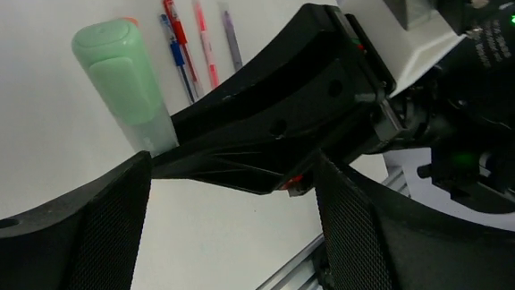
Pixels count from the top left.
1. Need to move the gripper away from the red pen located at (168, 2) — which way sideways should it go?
right
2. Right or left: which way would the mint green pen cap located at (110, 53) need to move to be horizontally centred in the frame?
right
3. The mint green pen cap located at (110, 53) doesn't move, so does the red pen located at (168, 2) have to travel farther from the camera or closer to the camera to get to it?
closer
